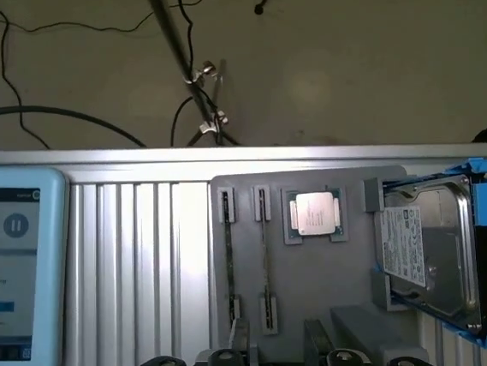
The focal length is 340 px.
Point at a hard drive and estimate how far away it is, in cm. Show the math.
Location: (442, 262)
Endpoints: (433, 177), (448, 323)
Size in the image = √((448 − 433)² + (323 − 177)²) = 147 px
Real size ≈ 10.3 cm
Depth = focal length × real size ÷ size in the image = 340 × 10.3 ÷ 147 = 23.8 cm
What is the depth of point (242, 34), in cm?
124.0
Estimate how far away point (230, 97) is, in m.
1.220
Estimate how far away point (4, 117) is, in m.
1.195
